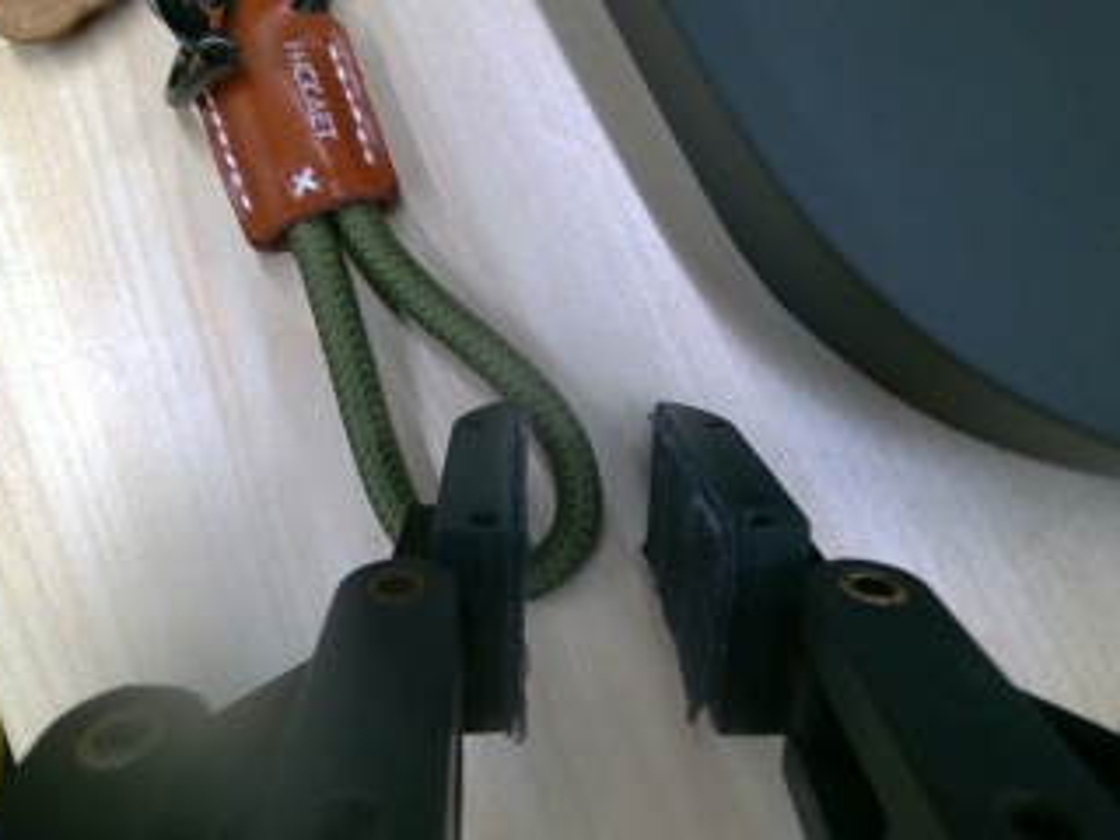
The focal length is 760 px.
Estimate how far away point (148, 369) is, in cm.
12.6
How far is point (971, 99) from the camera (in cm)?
10.9
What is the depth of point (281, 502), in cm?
12.2
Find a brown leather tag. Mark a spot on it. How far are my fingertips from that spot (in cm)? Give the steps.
Where the fingertips would meet: pixel (580, 463), depth ≈ 11.2 cm
Brown leather tag: pixel (302, 159), depth ≈ 11.5 cm
Forward = object depth - fingertip depth = 11.5 - 11.2 = 0.3 cm
Right of the fingertips ≈ -4.2 cm
Down from the fingertips ≈ -4.6 cm
Straight-line distance = √(forward² + right² + down²) = √(0.3² + (-4.2)² + (-4.6)²) = 6.2 cm
